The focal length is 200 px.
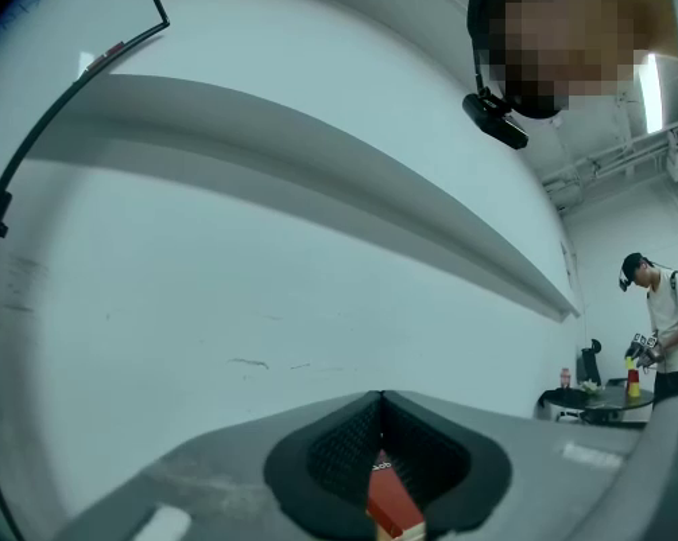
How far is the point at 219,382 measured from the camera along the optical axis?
332mm

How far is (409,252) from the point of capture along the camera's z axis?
0.602 m

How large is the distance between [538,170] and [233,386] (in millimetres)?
2987

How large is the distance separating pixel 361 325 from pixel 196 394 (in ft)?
1.248

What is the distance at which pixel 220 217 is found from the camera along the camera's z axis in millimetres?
416

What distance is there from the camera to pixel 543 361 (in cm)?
92.6

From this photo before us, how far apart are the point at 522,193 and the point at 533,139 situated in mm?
1111

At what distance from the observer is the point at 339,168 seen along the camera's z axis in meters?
0.506

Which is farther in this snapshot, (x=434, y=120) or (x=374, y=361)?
(x=434, y=120)

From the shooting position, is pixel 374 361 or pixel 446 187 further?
pixel 446 187

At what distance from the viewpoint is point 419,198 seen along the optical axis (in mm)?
547

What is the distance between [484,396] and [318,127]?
1.036 metres

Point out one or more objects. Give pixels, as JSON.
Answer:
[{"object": "person", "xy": [673, 330]}]

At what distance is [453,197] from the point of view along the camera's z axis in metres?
0.508

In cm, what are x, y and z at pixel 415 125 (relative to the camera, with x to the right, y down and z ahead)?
(22.3, -46.1, 53.7)

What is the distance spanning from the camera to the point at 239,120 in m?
0.392

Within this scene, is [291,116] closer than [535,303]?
Yes

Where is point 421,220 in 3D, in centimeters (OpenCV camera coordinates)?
(27.4, -17.6, 64.4)
